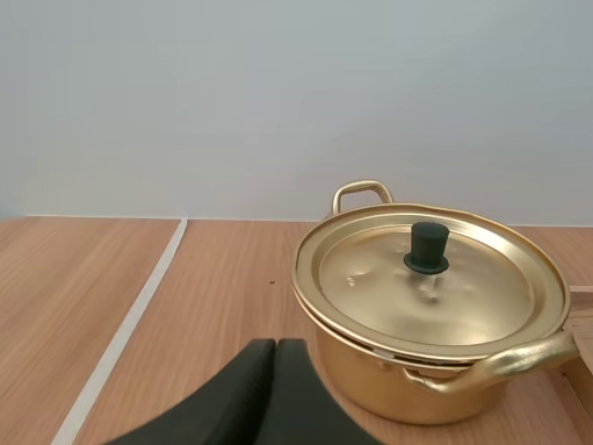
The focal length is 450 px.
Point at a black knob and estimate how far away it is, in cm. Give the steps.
Position in the image: (426, 249)
Opposite edges: (425, 274), (427, 221)
Apparent span = sqrt((427 - 425)^2 + (274 - 221)^2) = 53 px
Actual span: about 3.3 cm
Distance = focal length * actual span / apparent span = 450 * 3.3 / 53 = 28.0 cm
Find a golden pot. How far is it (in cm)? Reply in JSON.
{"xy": [428, 317], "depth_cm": 24.5}
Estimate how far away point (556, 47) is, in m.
0.401
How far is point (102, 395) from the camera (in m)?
0.284
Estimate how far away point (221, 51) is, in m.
0.405
